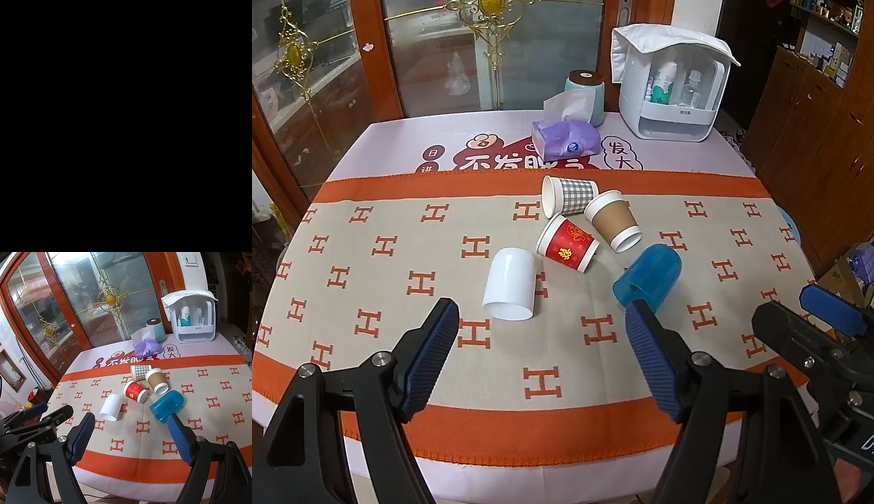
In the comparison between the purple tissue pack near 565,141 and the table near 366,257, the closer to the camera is the table.
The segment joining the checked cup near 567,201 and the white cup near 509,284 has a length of 0.19 m.
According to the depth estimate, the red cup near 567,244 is 0.42 m from the camera.
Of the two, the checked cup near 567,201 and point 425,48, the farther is point 425,48.
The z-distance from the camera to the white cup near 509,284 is 0.38 m.
